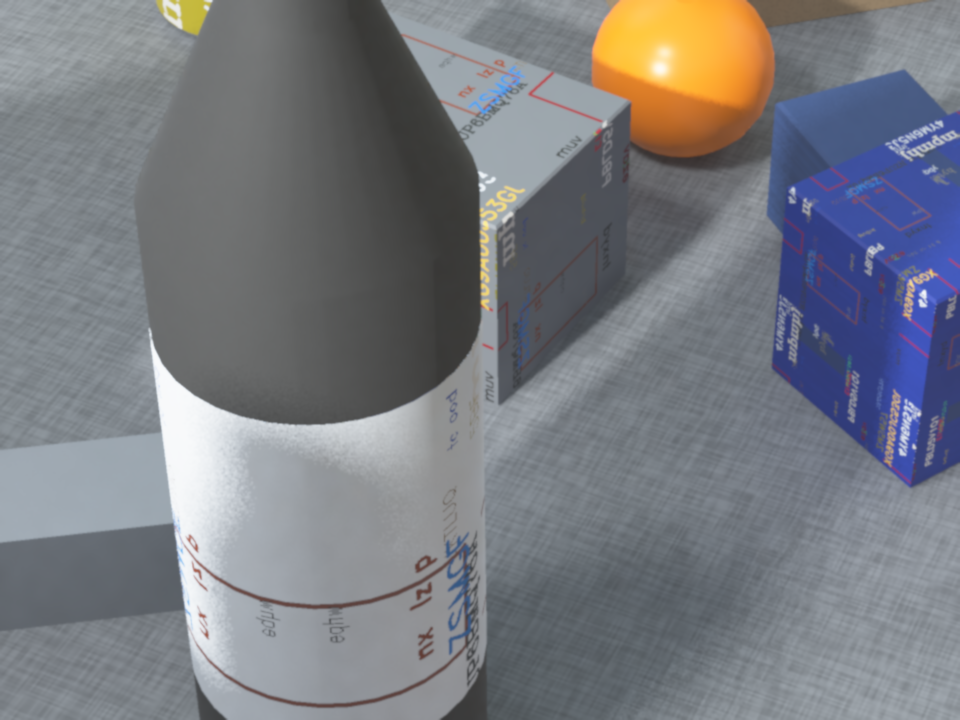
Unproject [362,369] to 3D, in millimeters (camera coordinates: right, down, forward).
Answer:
(-25, 2, 549)

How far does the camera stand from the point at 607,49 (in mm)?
852

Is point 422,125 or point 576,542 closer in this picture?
point 422,125

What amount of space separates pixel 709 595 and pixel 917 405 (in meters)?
0.08

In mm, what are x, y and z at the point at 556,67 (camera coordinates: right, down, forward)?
(27, -105, 918)

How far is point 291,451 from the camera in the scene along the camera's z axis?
56.3 cm

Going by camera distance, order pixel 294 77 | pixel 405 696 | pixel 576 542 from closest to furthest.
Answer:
pixel 294 77 < pixel 405 696 < pixel 576 542

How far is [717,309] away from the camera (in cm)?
81.7

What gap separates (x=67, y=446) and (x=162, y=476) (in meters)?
0.03

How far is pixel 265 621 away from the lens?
1.976 feet

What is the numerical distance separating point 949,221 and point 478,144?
142 mm

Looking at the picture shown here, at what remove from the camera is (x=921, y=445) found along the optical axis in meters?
0.74

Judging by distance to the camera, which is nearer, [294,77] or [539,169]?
[294,77]

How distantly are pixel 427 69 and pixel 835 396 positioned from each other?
162 mm

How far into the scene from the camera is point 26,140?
0.89m

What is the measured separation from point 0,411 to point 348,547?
9.22 inches

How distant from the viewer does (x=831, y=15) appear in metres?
0.94

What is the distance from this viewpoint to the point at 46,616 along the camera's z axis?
2.344 ft

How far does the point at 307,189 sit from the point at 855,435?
289 millimetres

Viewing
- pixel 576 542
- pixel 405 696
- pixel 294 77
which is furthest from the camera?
pixel 576 542

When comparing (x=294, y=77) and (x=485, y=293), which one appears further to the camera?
(x=485, y=293)

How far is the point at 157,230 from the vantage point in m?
0.55

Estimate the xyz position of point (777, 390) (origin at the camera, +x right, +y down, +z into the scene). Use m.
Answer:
(0.092, 0.009, 0.787)
